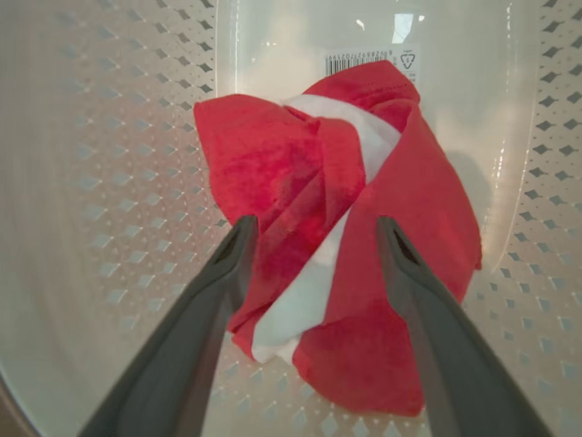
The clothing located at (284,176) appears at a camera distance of 130mm.
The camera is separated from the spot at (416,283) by 77mm.
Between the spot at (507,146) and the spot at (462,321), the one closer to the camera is the spot at (462,321).
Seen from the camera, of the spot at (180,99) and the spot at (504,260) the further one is the spot at (504,260).
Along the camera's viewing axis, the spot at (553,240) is 152mm out.
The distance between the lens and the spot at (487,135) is 180mm.
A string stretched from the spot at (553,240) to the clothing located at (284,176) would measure 152mm.
